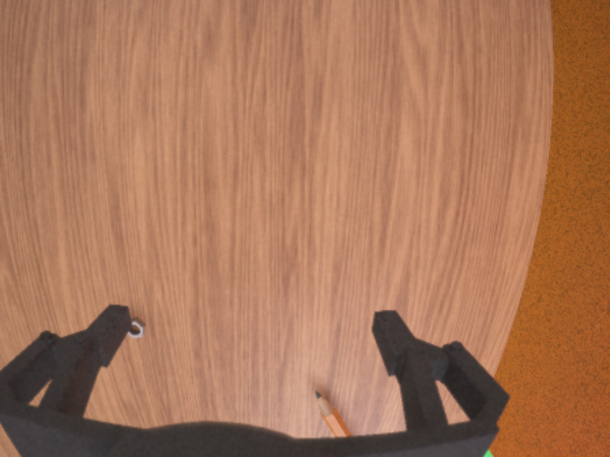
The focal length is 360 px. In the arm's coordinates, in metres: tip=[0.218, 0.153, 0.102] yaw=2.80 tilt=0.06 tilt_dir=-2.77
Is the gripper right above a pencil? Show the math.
Pencil: at (332, 418)
Where the gripper would land: (250, 280)
Offset right in the image ≈ 0.045 m
Offset up in the image ≈ -0.089 m
Image right, in the arm's axes = (cos(yaw), sin(yaw)) = (cos(2.80), sin(2.80)) = (-0.942, 0.335)
Image up, in the arm's axes = (-sin(yaw), cos(yaw)) = (-0.335, -0.942)
Move = offset right × image right + offset up × image up = 0.045 × (-0.942, 0.335) + (-0.089) × (-0.335, -0.942) = (-0.013, 0.099) m
New position = tip + move = (0.218, 0.153) + (-0.013, 0.099) = (0.205, 0.252) m
Distance to move = √((-0.013)² + 0.099²) = 0.100 m
Lined up (within 0.02 m)? 0.100 ≥ 0.02, so no
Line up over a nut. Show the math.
Nut: at (140, 325)
Where the gripper would land: (250, 280)
Offset right in the image ≈ -0.058 m
Offset up in the image ≈ -0.025 m
Image right, in the arm's axes = (cos(yaw), sin(yaw)) = (cos(2.80), sin(2.80)) = (-0.942, 0.335)
Image up, in the arm's axes = (-sin(yaw), cos(yaw)) = (-0.335, -0.942)
Move = offset right × image right + offset up × image up = -0.058 × (-0.942, 0.335) + (-0.025) × (-0.335, -0.942) = (0.063, 0.004) m
New position = tip + move = (0.218, 0.153) + (0.063, 0.004) = (0.281, 0.157) m
Distance to move = √(0.063² + 0.004²) = 0.063 m
Lined up before the move (within 0.02 m)? 0.063 ≥ 0.02, so no
